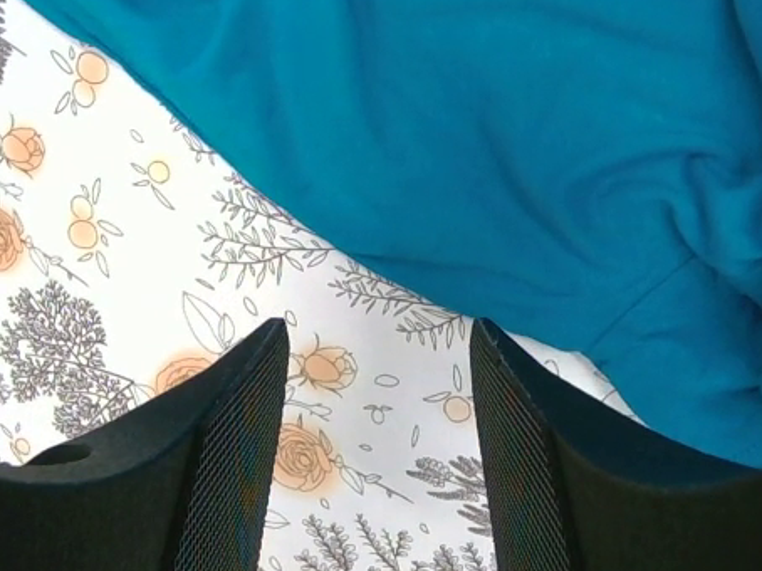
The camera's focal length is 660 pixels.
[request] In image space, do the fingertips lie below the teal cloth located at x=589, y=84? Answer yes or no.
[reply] Yes.
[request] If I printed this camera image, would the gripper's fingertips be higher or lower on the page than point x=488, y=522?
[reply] Higher.
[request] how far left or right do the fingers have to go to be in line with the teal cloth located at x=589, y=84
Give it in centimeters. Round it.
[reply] right: 6
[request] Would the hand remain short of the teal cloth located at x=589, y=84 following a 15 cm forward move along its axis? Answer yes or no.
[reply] No.
